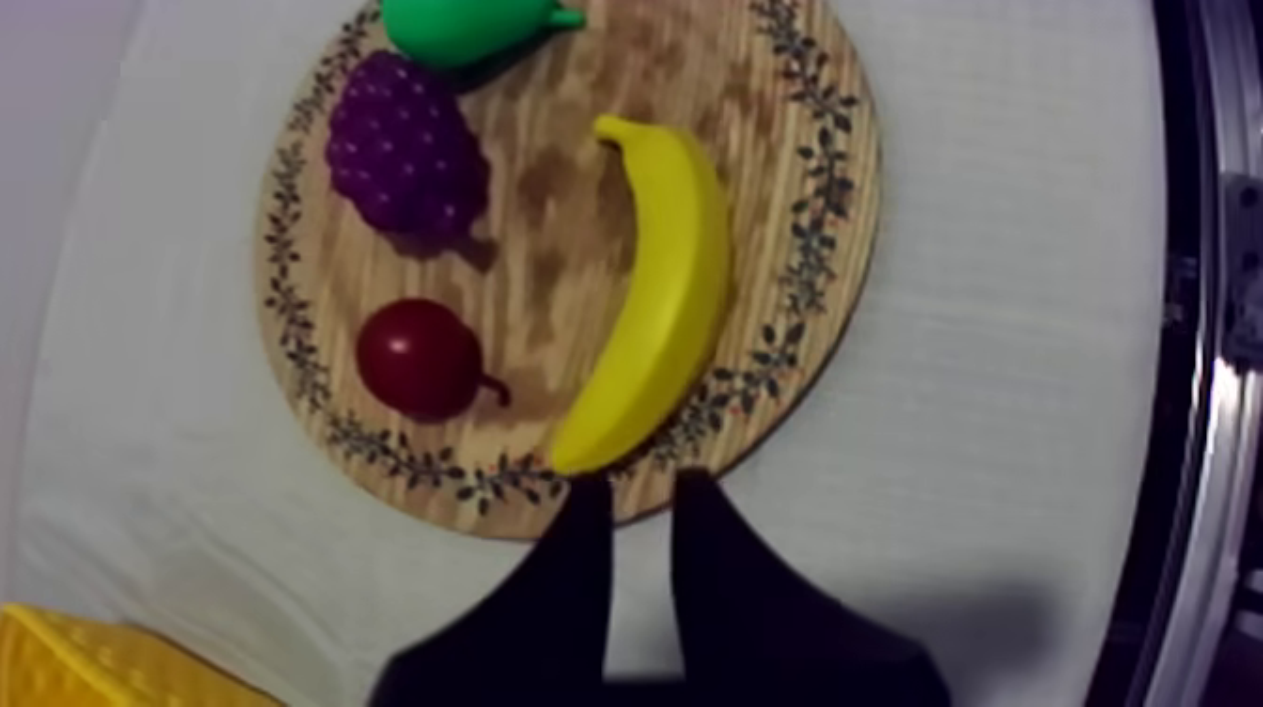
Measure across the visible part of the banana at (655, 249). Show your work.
Real span ≈ 13.5 cm
Edge pixels: (629, 452), (672, 128)
Apparent span = √((672 − 629)² + (452 − 128)²) = 327 px
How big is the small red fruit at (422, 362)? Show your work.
Real span ≈ 5.8 cm
Edge pixels: (387, 305), (454, 416)
Apparent span = √((454 − 387)² + (416 − 305)²) = 130 px
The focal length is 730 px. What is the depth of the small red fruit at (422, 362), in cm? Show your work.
Depth = focal length × real span / apparent span = 730 × 5.8 / 130 = 32.6 cm
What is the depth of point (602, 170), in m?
0.335
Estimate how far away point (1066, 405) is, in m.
0.255
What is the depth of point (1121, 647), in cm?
23.1
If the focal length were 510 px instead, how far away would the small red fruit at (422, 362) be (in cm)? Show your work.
Depth = focal length × real span / apparent span = 510 × 5.8 / 130 = 22.8 cm
